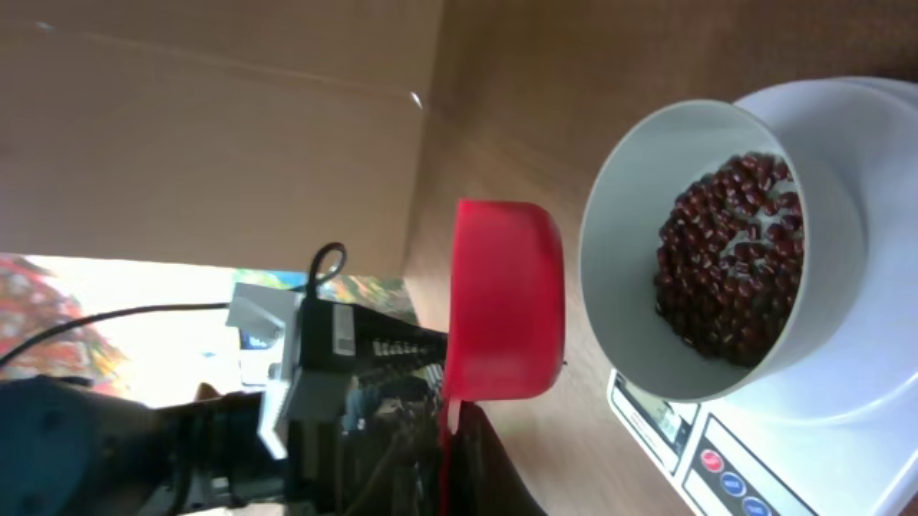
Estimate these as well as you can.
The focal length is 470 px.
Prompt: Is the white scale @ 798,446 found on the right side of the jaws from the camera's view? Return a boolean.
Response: True

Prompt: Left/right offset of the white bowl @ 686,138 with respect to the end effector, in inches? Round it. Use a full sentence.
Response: For the fingers to line up with the white bowl @ 686,138, the hand should shift 4 in right.

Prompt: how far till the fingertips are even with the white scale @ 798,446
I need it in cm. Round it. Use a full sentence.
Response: The forward distance from the fingertips along the gripper's pointing direction to the white scale @ 798,446 is 7 cm.

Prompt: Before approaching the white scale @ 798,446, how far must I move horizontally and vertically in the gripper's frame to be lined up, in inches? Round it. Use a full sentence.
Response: In the end effector's frame, pointing the fingers straight at the white scale @ 798,446 calls for a shift of 6 in right and 3 in down.

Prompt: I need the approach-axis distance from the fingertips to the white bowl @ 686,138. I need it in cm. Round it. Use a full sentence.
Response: Looking down the gripper's axis, the fingertips are behind the white bowl @ 686,138 by 14 cm.

